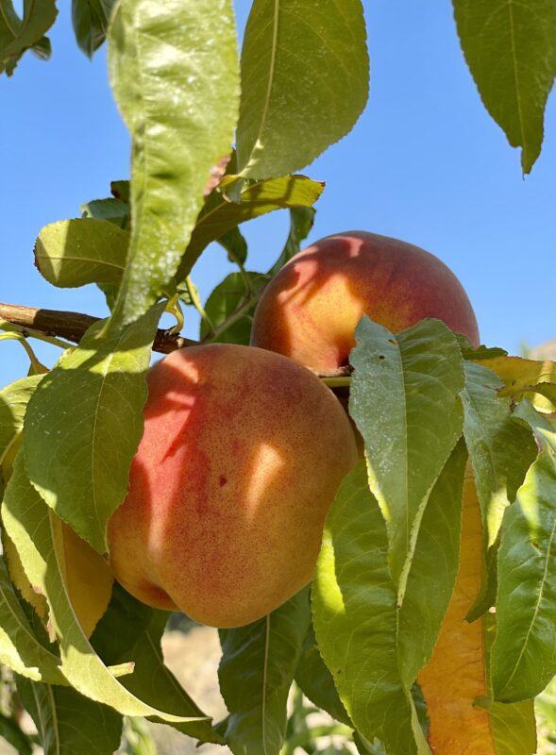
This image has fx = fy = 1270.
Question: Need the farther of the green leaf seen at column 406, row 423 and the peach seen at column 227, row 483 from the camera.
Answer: the peach

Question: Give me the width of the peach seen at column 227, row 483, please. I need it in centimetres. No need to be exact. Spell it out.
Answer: eight centimetres

